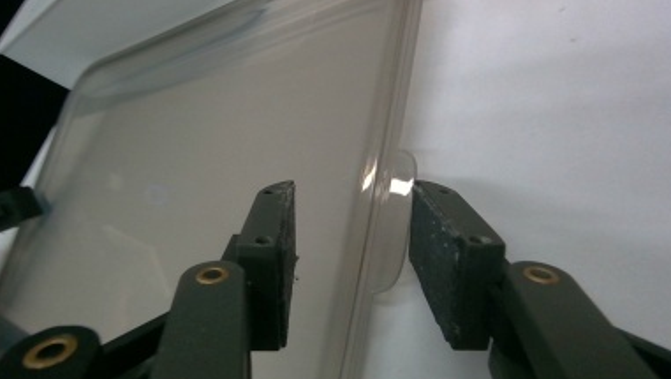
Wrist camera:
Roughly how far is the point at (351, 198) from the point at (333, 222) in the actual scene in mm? 11
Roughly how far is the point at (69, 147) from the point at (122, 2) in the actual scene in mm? 160
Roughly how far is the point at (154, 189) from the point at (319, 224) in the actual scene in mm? 138
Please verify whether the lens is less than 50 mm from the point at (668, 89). no
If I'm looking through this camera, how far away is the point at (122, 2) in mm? 250
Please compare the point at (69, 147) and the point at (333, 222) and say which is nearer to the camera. point at (333, 222)
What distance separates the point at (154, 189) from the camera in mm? 227
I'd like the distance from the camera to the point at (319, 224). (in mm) 137
